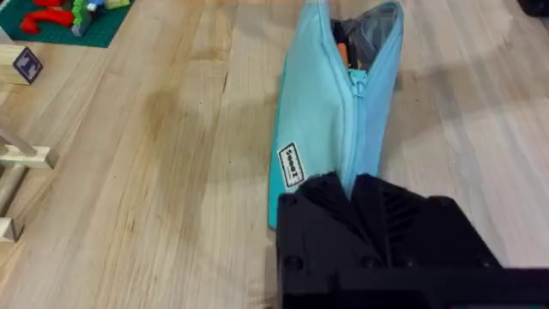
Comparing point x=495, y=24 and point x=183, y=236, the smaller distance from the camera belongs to point x=183, y=236.
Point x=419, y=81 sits 35 cm from the camera.
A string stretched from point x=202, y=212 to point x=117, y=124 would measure 13 cm.
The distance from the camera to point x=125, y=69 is 35 cm.
